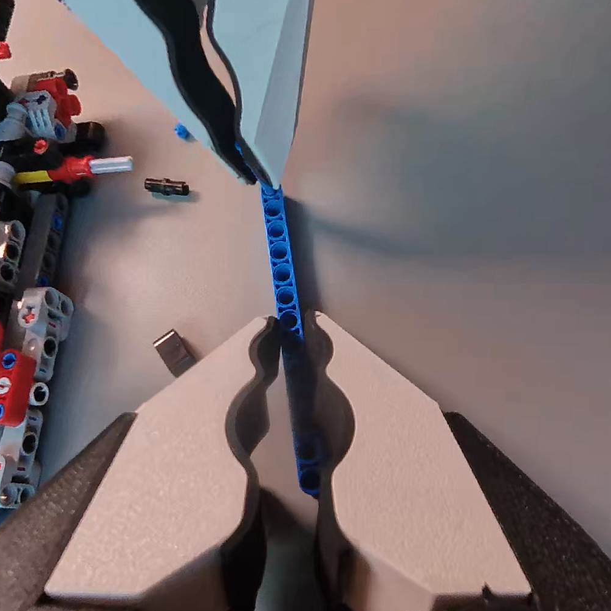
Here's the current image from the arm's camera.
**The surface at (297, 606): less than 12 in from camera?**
yes

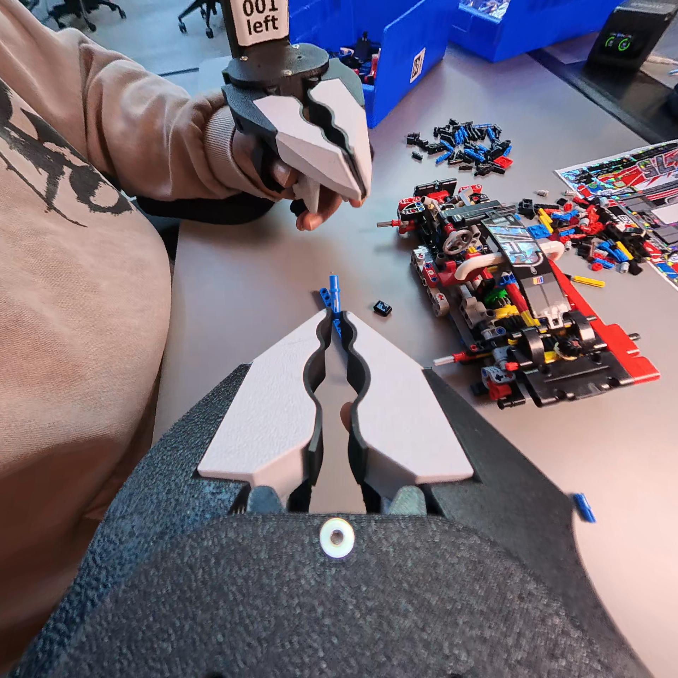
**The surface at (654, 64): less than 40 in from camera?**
yes

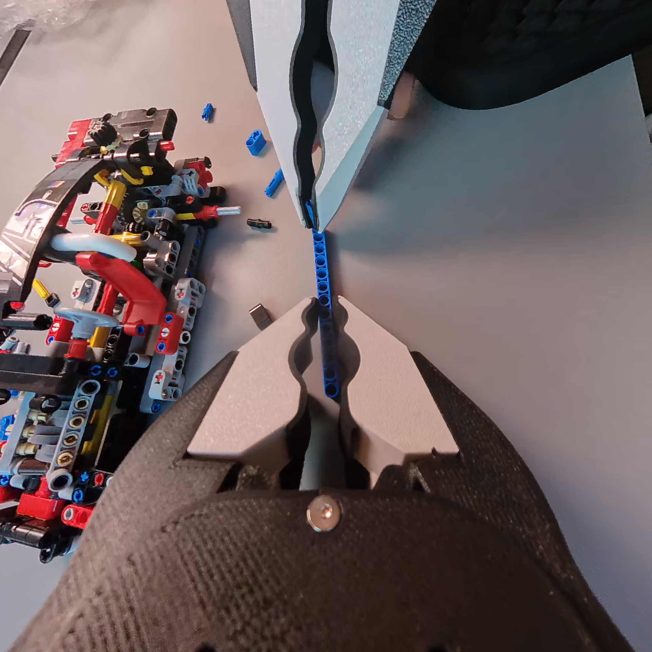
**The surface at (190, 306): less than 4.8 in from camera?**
no

